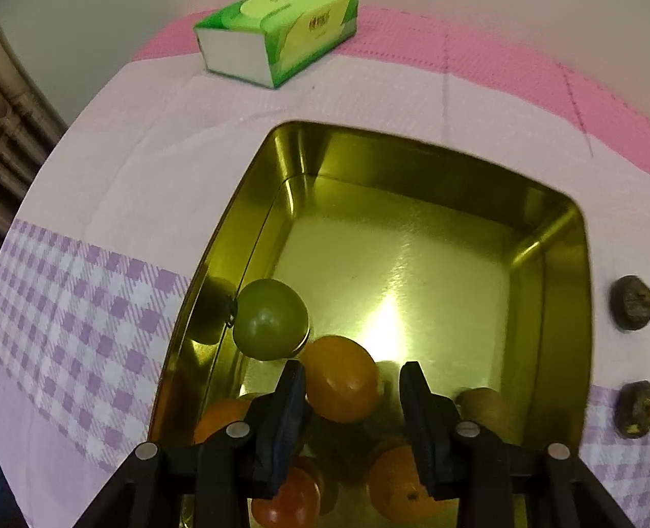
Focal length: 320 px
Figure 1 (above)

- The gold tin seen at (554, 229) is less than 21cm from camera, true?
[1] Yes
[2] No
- 1
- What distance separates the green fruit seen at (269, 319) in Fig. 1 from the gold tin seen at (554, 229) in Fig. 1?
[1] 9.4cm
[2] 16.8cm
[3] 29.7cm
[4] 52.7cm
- 2
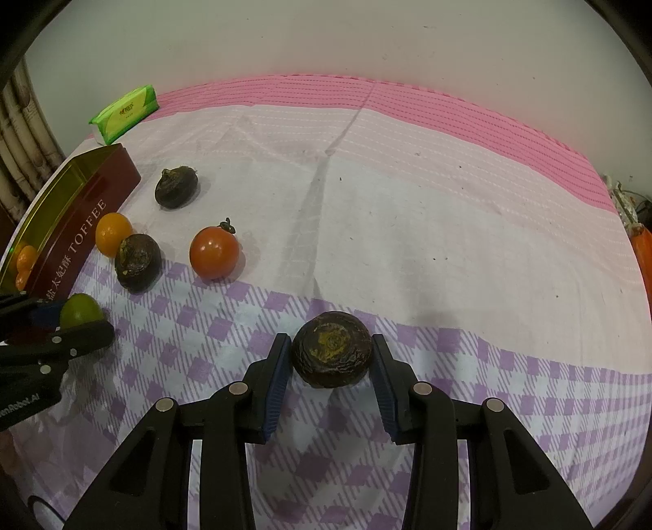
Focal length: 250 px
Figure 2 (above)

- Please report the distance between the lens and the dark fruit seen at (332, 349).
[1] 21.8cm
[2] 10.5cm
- 2
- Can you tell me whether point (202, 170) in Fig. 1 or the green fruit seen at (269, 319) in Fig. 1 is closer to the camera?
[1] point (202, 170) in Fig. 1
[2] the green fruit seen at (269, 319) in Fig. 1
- 2
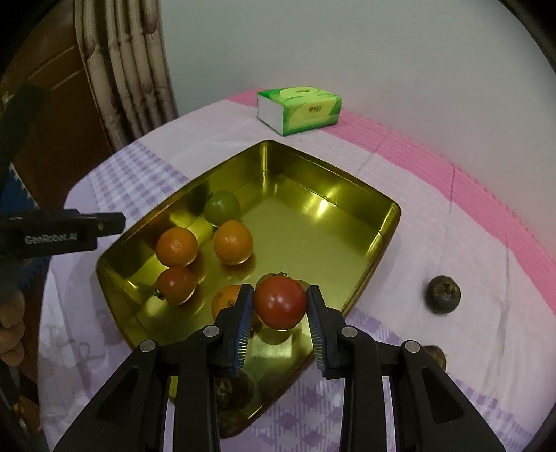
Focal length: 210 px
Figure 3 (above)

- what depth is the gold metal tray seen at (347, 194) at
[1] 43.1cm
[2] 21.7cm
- 2
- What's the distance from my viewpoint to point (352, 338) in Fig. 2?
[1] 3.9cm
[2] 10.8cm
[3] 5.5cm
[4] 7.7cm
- 2
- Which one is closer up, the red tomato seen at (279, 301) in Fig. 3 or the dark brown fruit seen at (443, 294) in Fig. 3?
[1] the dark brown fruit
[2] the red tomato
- 2
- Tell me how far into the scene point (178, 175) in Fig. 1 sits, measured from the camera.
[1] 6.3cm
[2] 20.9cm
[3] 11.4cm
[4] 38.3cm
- 2
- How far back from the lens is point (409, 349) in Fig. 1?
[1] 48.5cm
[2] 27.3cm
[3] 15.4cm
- 3
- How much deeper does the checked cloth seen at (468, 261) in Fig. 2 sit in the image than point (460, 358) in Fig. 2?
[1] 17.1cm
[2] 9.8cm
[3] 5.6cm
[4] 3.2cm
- 4
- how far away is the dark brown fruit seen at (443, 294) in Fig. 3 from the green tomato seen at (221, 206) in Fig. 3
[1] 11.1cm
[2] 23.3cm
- 2
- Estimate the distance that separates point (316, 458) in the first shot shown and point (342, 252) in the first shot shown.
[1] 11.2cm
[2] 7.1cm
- 1
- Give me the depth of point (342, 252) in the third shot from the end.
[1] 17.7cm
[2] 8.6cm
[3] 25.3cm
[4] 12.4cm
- 1
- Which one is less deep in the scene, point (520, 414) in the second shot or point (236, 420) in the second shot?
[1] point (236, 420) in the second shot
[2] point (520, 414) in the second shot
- 1
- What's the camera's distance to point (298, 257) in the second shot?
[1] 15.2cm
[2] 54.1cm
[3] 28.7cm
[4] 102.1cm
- 1
